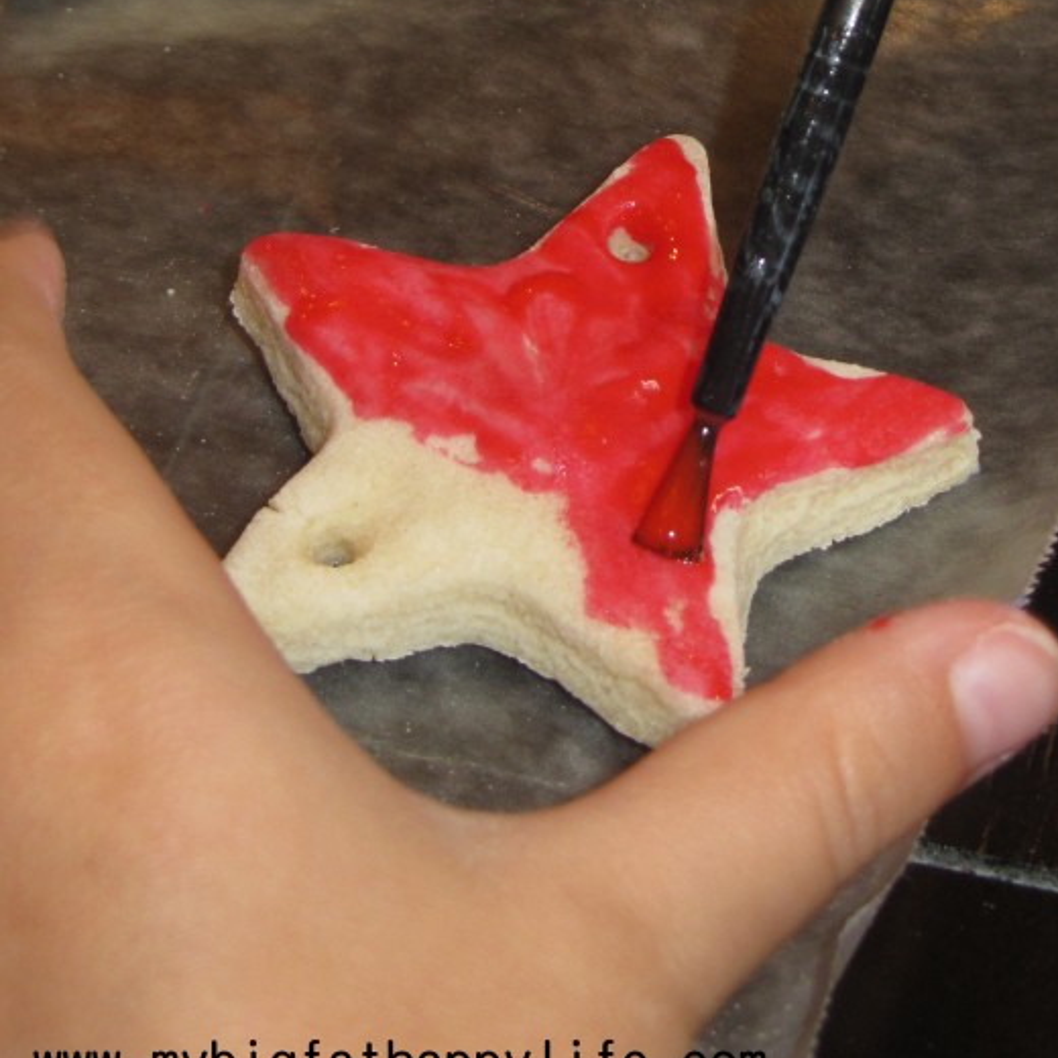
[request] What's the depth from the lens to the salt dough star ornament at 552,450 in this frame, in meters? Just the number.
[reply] 0.312
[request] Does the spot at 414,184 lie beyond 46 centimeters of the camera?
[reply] No.
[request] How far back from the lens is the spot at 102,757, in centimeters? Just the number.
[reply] 25.7
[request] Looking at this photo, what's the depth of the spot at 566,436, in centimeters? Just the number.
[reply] 31.3
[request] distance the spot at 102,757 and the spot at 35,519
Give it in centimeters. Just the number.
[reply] 2.1
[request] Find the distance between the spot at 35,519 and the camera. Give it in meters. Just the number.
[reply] 0.270
